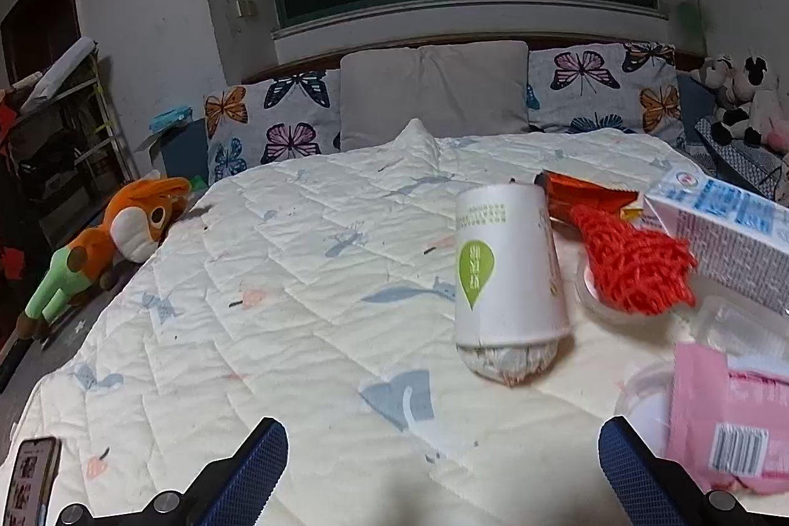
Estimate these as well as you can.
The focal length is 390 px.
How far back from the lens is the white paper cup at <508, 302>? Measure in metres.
0.191 m.

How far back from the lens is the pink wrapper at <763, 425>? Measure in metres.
0.130 m.

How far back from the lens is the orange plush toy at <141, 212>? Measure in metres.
0.393 m.

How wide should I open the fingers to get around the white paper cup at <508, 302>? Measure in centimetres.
5.6 cm.

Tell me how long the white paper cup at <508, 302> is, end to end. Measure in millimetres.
83 mm.

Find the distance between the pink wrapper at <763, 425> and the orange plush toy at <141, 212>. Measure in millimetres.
638 mm.

